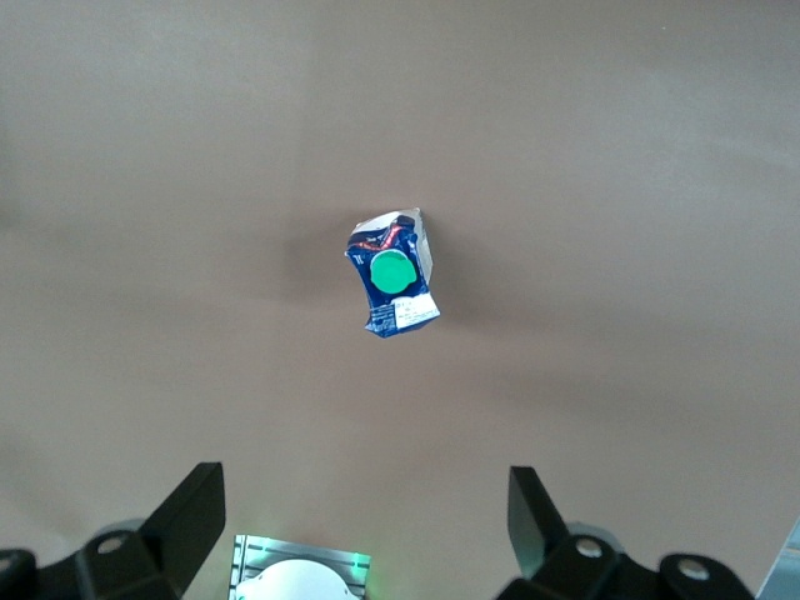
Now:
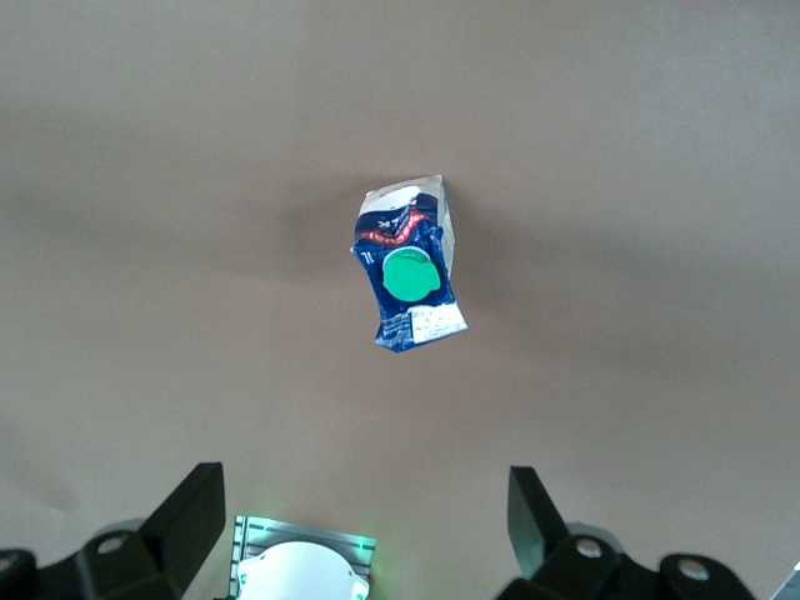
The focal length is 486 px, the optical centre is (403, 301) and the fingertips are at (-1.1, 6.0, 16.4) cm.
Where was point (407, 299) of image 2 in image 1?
[390, 291]
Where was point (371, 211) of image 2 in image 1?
[361, 231]
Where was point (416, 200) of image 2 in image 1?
[397, 220]
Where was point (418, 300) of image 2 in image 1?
[399, 292]
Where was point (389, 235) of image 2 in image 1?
[375, 245]
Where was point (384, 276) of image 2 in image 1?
[371, 273]
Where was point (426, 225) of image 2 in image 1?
[404, 233]
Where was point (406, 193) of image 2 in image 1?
[389, 216]
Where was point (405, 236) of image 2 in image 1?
[388, 244]
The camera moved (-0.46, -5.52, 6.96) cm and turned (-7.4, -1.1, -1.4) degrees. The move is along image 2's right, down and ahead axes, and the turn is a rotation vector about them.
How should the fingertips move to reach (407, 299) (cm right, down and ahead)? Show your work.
In image 1: (390, 291)
Lens distortion: small
Without the rotation = (390, 291) rotated by (7.4, 1.1, 1.4) degrees = (400, 227)
Parallax in y = 227 − 299 = -72 px
Pixels from centre = 227 − 301 = -74 px
Depth = (focal length × move down − pixels from centre × move ahead) ÷ parallax = (486 × (-5.52) − (-74) × 6.96) ÷ (-72) = (-2682.72 − (-515.04)) ÷ (-72) = -2167.68 ÷ (-72) = 30.1 cm
Right of the camera = (x − centre x) × depth ÷ focal length = (407 − 403) × 30.1 ÷ 486 = 0.2 cm
Down from the camera = (y − centre y) × depth ÷ focal length = (299 − 301) × 30.1 ÷ 486 = -0.1 cm
Offset = (right, down, depth) − fingertips = (0.2, -0.1, 30.1) − (-1.1, 6.0, 16.4) = (1.3, -6.1, 13.7) cm
Would the fingertips close on that exact spot? no
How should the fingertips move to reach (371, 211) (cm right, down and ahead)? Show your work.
In image 1: (361, 231)
Lens distortion: small
Without the rotation = (361, 231) rotated by (7.4, 1.1, 1.4) degrees = (372, 165)
Parallax in y = 165 − 211 = -46 px
Pixels from centre = 165 − 301 = -136 px
Depth = (focal length × move down − pixels from centre × move ahead) ÷ parallax = (486 × (-5.52) − (-136) × 6.96) ÷ (-46) = (-2682.72 − (-946.56)) ÷ (-46) = -1736.16 ÷ (-46) = 37.7 cm
Right of the camera = (x − centre x) × depth ÷ focal length = (371 − 403) × 37.7 ÷ 486 = -2.5 cm
Down from the camera = (y − centre y) × depth ÷ focal length = (211 − 301) × 37.7 ÷ 486 = -7.0 cm
Offset = (right, down, depth) − fingertips = (-2.5, -7.0, 37.7) − (-1.1, 6.0, 16.4) = (-1.4, -13.0, 21.3) cm
Would the fingertips close on that exact spot? no
